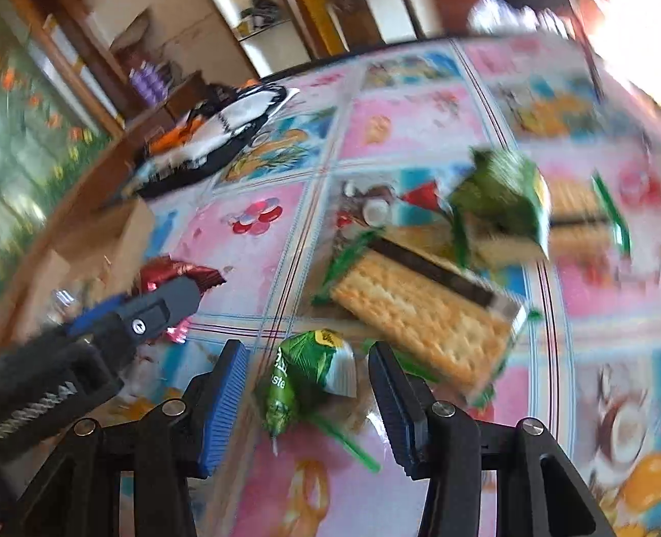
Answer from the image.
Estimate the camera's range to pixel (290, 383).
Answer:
about 4.5 inches
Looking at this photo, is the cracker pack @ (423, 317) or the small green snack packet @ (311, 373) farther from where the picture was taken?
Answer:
the cracker pack
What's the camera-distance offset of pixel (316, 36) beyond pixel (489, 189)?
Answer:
about 38.7 inches
